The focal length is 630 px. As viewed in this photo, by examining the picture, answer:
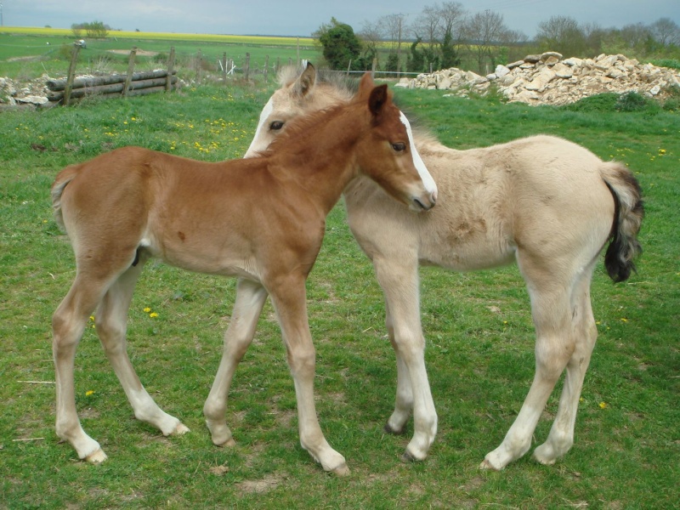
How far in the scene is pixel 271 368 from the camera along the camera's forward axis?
4754 millimetres

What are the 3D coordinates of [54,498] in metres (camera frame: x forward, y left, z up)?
(3.12, 1.41, -1.20)

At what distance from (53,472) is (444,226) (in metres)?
2.57

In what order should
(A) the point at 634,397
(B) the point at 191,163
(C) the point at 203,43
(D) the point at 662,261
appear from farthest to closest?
(C) the point at 203,43
(D) the point at 662,261
(A) the point at 634,397
(B) the point at 191,163

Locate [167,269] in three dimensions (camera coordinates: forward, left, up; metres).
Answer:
(6.49, 1.77, -0.15)

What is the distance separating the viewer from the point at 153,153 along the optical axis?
3631 mm

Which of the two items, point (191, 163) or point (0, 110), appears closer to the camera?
point (191, 163)

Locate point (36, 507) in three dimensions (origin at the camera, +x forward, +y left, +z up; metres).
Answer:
(3.04, 1.46, -1.22)

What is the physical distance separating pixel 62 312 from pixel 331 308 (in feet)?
9.26

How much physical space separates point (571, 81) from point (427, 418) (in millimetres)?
21318

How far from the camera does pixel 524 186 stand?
3602 mm

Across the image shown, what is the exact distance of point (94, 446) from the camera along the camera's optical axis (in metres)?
3.48

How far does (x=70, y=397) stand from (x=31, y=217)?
458cm

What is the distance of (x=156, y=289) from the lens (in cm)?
602

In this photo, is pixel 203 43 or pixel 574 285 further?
pixel 203 43

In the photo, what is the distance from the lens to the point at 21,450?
3498 millimetres

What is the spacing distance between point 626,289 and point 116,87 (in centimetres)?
1408

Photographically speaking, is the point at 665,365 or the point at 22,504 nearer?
the point at 22,504

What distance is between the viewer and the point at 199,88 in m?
21.2

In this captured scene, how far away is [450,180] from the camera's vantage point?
3.88 metres

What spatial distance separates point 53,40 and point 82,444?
5768cm

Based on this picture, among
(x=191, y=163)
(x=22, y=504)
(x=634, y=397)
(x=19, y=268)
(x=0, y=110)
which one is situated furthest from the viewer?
(x=0, y=110)

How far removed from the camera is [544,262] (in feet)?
11.5
